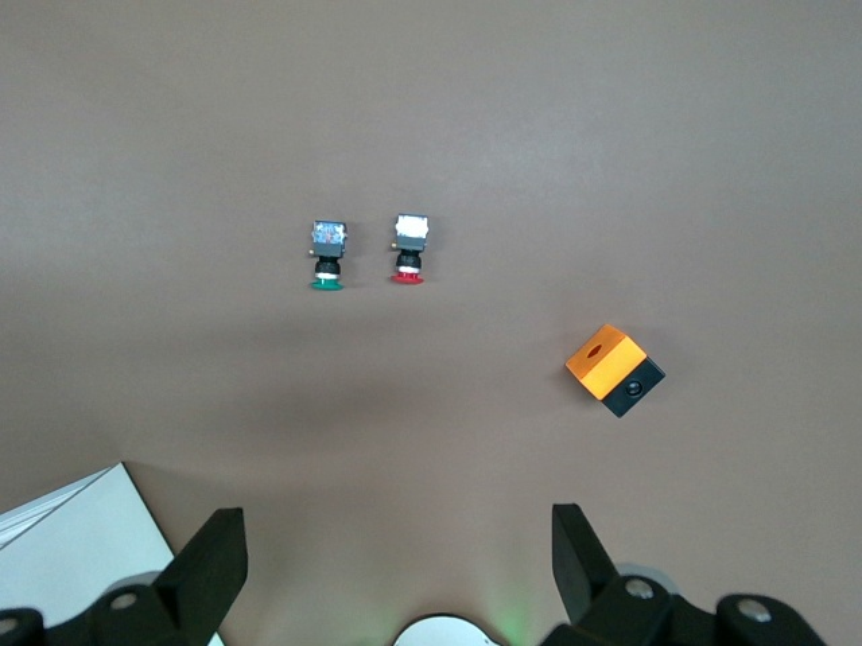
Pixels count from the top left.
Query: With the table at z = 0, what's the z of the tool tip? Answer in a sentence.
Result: To bring its tips level with the table, the hand must descend 481 millimetres.
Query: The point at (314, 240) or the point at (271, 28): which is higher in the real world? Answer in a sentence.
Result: The one that's higher is the point at (314, 240).
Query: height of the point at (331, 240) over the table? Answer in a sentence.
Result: The point at (331, 240) is 28 millimetres above the table.
